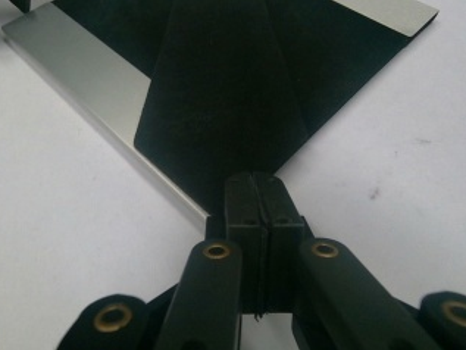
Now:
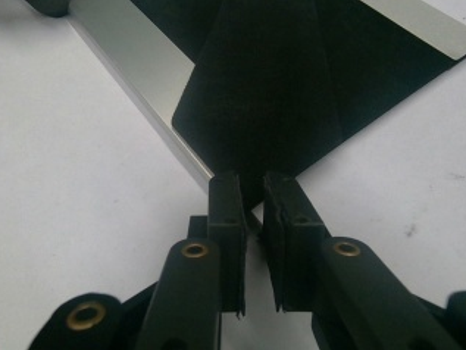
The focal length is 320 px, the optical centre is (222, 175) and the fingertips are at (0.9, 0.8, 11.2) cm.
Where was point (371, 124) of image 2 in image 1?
[335, 114]
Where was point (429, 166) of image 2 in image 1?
[393, 134]
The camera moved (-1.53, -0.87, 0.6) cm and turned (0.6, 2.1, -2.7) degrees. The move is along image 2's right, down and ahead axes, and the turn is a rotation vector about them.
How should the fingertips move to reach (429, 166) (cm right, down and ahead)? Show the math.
In image 1: (393, 134)
Lens distortion: small
Corrected for the turn = (393, 134) rotated by (-0.6, -2.1, 2.7) degrees = (380, 146)
Parallax in x = 380 - 429 = -49 px
Pixels from centre = 380 - 222 = 158 px
Depth = (focal length · move right - pixels from centre · move ahead) / parallax = (320 · (-1.53) - 158 · 0.6) / (-49) = (-489.6 - 94.8) / (-49) = -584.4 / (-49) = 11.9 cm
Right of the camera = (x - centre x) · depth / focal length = (429 - 222) · 11.9 / 320 = 7.7 cm
Down from the camera = (y - centre y) · depth / focal length = (166 - 175) · 11.9 / 320 = -0.3 cm
Offset = (right, down, depth) - fingertips = (7.7, -0.3, 11.9) - (0.9, 0.8, 11.2) = (6.8, -1.1, 0.7) cm
Between the fingers? no
